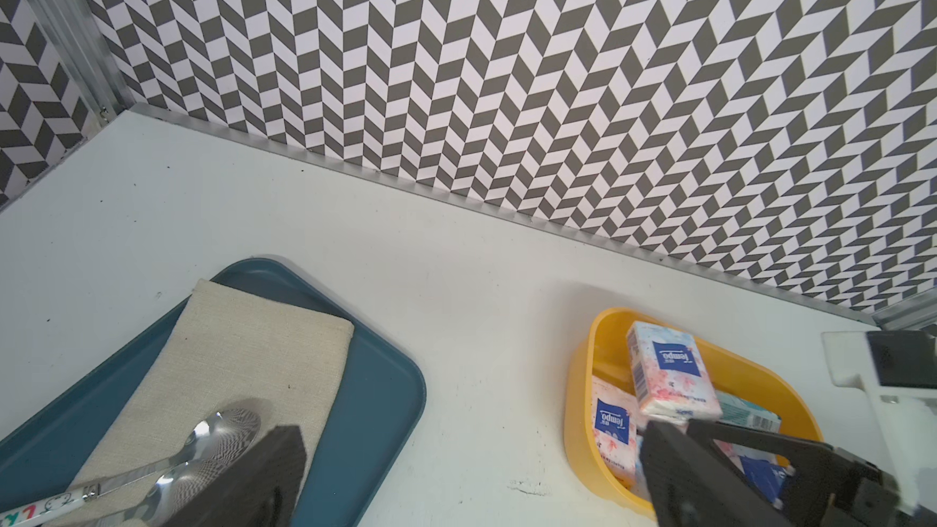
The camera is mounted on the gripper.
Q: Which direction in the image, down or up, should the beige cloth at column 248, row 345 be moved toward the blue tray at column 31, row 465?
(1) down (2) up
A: (1)
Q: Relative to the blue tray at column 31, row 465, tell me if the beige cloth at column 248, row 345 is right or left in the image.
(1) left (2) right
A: (2)
